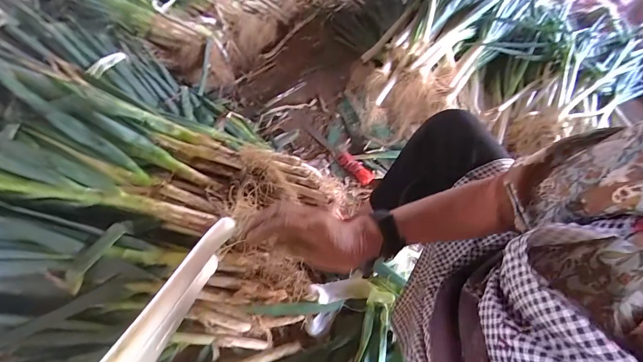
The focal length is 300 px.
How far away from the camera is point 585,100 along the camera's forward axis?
1.096 metres

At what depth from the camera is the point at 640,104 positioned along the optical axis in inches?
49.39

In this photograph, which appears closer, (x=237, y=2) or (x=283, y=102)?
(x=283, y=102)

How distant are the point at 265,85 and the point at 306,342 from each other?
109.0cm

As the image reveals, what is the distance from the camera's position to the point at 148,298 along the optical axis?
2.207 feet

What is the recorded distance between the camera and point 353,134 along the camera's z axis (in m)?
1.206

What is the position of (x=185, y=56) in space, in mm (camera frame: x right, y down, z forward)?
(-507, -465, 1148)

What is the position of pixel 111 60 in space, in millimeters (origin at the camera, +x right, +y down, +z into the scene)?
(-625, -360, 922)

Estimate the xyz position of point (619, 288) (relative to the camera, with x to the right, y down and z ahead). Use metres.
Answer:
(0.225, 0.081, 0.224)

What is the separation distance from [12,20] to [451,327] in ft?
4.314

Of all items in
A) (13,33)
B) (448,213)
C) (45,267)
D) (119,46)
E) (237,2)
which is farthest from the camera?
(237,2)

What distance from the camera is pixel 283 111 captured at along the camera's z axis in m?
1.256

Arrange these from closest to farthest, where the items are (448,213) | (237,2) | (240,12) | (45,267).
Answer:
1. (448,213)
2. (45,267)
3. (240,12)
4. (237,2)

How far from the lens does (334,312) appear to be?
28.74 inches

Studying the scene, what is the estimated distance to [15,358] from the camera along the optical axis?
0.605 metres

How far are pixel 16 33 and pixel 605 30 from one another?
2247 mm

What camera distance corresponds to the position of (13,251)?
0.572 meters

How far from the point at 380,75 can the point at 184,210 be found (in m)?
0.805

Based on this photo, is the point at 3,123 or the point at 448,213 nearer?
the point at 448,213

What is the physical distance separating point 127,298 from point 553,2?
2.745 meters

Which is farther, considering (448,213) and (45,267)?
(45,267)

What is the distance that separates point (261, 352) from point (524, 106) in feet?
4.059

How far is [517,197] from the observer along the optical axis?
1.183ft
